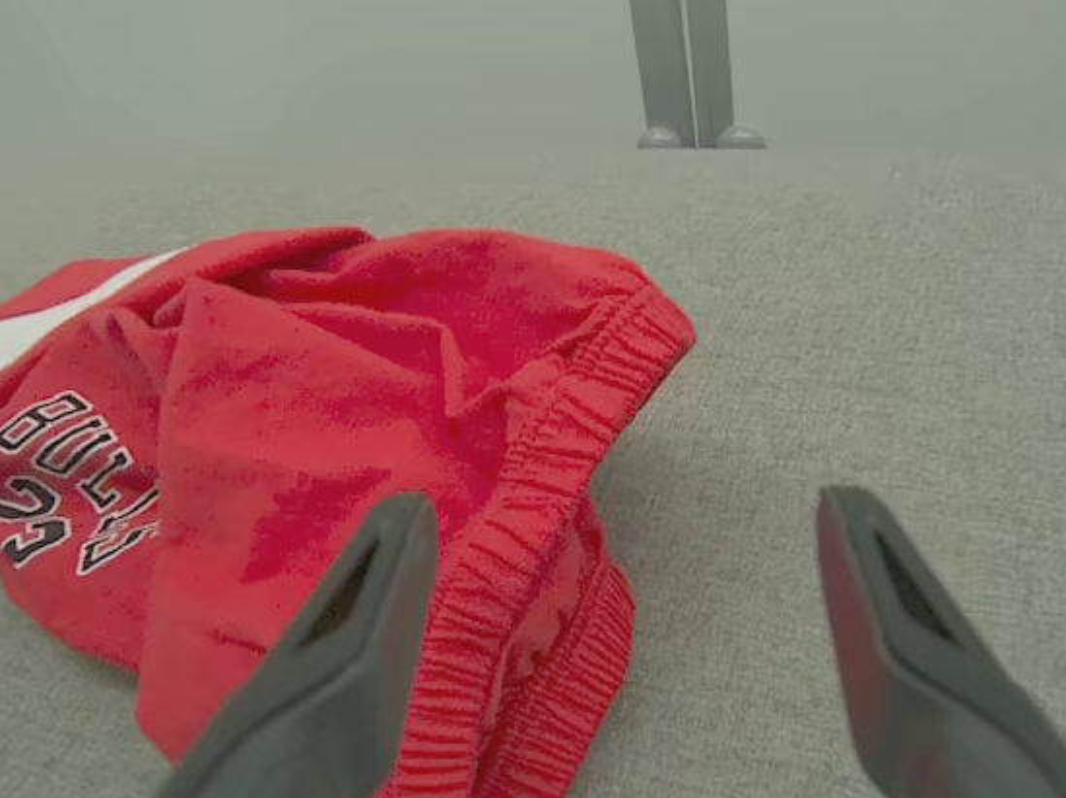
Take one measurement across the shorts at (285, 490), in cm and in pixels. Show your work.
True size: about 12.8 cm
Edges: (135, 674), (498, 231)
Apparent size = sqrt((498 - 135)^2 + (674 - 231)^2) = 573 px
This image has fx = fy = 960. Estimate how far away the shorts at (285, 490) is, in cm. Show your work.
Depth = focal length * true size / apparent size = 960 * 12.8 / 573 = 21.4 cm
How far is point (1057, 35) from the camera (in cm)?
65.5
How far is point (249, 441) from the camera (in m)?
0.212
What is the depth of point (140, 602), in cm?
23.2
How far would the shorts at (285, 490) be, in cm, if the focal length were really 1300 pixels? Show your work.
Depth = focal length * true size / apparent size = 1300 * 12.8 / 573 = 29.0 cm
